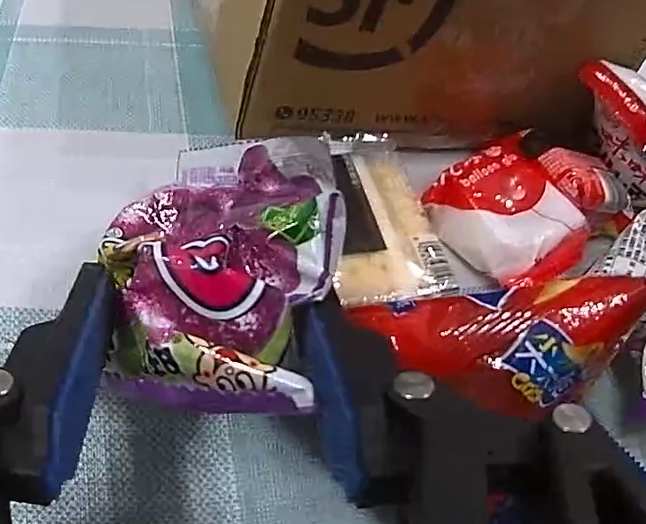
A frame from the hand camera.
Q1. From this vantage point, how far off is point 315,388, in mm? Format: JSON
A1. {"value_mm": 101}

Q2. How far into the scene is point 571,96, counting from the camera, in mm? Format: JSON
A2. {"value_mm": 317}

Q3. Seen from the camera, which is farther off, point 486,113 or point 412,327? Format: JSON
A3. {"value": "point 486,113"}

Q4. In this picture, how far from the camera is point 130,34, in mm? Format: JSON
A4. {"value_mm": 308}

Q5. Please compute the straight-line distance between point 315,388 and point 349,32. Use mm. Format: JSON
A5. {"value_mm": 180}

